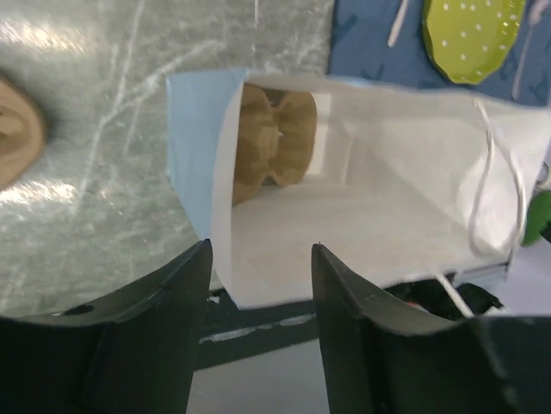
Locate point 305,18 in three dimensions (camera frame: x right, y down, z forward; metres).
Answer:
(0.037, -0.229, 0.402)

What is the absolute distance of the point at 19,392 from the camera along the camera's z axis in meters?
0.043

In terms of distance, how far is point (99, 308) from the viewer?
0.075 metres

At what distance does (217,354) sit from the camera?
499 mm

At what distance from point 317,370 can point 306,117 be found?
1.507ft

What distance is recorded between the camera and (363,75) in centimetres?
44.9

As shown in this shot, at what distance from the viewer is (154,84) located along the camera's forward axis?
0.357 metres

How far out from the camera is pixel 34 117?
10.73 inches

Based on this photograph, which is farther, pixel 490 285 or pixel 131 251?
pixel 490 285

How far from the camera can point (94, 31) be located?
321 mm

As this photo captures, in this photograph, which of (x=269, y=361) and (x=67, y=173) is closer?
(x=67, y=173)

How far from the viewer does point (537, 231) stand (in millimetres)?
546

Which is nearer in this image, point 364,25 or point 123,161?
point 123,161

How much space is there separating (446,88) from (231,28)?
0.353m

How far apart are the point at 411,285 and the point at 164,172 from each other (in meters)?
0.482

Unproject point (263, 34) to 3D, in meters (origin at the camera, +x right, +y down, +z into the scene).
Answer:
(-0.013, -0.202, 0.387)

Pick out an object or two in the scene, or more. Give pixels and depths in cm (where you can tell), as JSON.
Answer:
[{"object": "brown pulp cup carrier", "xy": [271, 138], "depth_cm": 33.8}, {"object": "bag", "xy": [362, 224]}]

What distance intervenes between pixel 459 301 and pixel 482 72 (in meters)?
0.365
